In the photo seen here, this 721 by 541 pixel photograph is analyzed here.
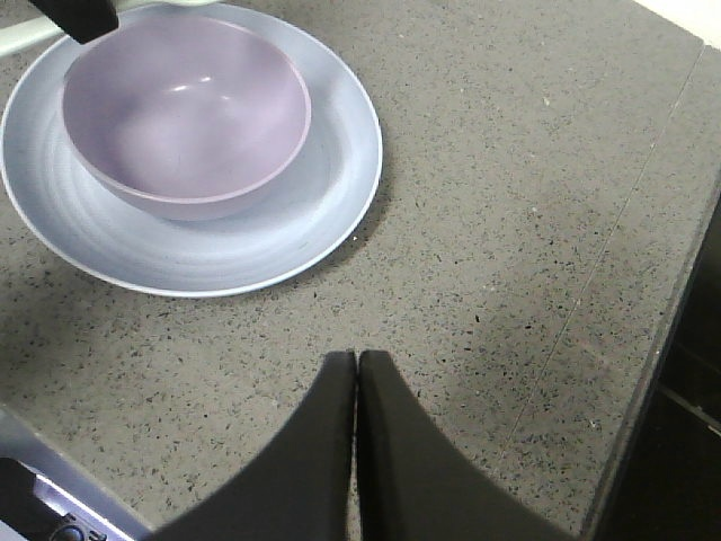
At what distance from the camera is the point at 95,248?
0.296 meters

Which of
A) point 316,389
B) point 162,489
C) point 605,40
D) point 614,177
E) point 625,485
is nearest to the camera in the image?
point 316,389

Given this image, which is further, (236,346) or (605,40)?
(605,40)

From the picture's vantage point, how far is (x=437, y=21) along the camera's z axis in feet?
1.529

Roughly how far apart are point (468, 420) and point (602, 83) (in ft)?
1.033

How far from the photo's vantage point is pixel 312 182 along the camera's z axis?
0.351 meters

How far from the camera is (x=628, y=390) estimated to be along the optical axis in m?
0.330

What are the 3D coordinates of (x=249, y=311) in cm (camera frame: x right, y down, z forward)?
(-6.1, 3.3, 30.6)

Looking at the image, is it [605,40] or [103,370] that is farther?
[605,40]

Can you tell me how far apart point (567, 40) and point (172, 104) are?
0.335m

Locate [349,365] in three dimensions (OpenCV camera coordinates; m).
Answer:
(-0.003, 0.022, 0.109)

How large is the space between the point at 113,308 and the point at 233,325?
6.1cm

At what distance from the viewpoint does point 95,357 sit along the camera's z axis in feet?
0.917

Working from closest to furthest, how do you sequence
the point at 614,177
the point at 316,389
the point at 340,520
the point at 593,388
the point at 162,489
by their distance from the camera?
the point at 340,520
the point at 316,389
the point at 162,489
the point at 593,388
the point at 614,177

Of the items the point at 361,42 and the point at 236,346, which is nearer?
the point at 236,346

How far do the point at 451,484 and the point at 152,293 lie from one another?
234 mm

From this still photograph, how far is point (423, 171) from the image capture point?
382 mm

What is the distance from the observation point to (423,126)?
0.404 metres

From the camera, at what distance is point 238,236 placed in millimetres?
323

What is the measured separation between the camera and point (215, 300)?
0.306 m

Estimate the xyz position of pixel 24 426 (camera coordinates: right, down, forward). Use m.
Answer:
(-0.154, 0.080, 0.260)

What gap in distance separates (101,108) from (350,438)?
0.281m

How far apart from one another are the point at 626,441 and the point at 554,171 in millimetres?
187
